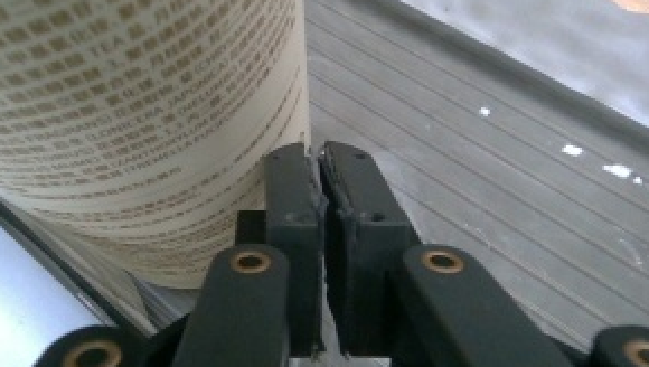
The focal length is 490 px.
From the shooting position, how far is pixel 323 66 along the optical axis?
0.190 metres

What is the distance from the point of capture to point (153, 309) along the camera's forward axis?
0.158m

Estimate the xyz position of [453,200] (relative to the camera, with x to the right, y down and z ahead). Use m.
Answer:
(0.043, 0.005, 0.171)

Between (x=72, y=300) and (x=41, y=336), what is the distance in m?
0.014

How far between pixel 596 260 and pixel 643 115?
0.180ft

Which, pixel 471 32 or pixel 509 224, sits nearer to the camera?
pixel 509 224

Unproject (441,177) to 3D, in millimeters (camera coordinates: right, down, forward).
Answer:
(40, -2, 174)

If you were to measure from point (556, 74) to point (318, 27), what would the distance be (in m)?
0.090

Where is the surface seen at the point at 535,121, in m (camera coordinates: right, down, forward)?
(0.075, -0.022, 0.181)

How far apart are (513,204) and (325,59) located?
0.283 feet

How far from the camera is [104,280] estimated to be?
160 mm

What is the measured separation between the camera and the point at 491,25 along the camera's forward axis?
0.185 meters

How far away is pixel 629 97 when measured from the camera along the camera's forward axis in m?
0.175

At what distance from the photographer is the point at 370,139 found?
0.179m

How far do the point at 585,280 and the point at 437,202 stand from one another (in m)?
0.050

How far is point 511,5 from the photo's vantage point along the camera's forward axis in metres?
0.173

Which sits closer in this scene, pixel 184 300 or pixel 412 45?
pixel 184 300

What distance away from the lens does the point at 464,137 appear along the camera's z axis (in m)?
0.180

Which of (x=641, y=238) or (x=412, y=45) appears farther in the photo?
(x=412, y=45)

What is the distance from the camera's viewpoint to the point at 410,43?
19.3 cm

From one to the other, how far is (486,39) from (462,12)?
14mm
